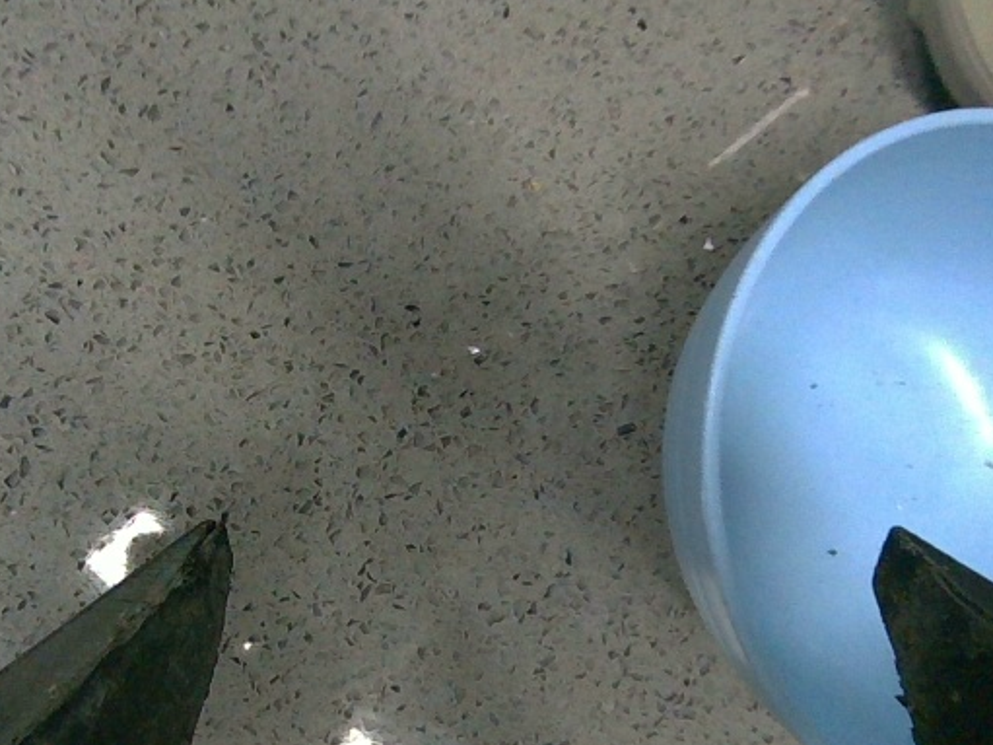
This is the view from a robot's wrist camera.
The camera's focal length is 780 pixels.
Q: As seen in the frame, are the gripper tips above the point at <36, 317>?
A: No
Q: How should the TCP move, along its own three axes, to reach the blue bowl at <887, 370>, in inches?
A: Right 3.7 inches, down 0.8 inches and forward 3.7 inches
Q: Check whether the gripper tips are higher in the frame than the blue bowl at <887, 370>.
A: No
